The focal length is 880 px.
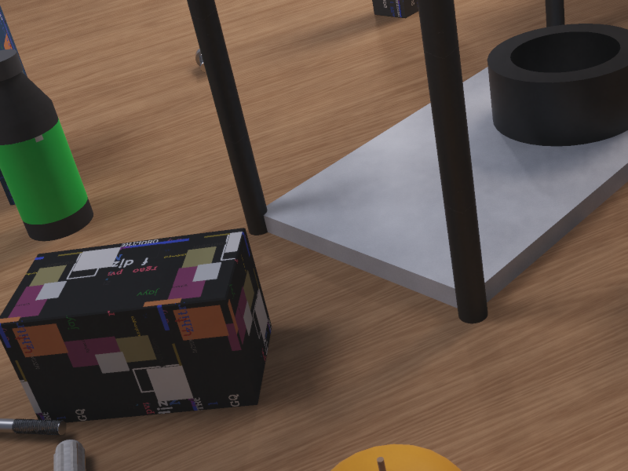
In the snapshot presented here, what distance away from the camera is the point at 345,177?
0.634 meters

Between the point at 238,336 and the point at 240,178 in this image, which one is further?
the point at 240,178

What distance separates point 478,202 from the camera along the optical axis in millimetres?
569

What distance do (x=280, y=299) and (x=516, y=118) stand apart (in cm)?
21.8

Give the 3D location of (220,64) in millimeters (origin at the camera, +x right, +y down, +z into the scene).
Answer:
(-59, -107, 551)

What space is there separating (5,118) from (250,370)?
0.287m

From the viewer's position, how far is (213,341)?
44.4cm

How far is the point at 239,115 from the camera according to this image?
1.875 feet

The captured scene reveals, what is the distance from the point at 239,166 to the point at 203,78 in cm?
34.8

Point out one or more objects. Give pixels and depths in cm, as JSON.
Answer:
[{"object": "box", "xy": [140, 328], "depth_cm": 44.2}, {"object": "bolt", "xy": [32, 426], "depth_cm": 47.0}]

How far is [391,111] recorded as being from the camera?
0.749 m

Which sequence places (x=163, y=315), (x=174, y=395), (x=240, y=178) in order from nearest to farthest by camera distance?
(x=163, y=315), (x=174, y=395), (x=240, y=178)

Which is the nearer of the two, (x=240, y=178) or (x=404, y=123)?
(x=240, y=178)

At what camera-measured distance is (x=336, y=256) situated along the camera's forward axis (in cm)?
56.8

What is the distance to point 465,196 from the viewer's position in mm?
447

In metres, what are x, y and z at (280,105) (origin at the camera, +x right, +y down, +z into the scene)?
(-0.031, -0.119, 0.808)

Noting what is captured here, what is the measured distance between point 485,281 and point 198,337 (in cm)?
16.6

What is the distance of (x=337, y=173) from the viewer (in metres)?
0.641
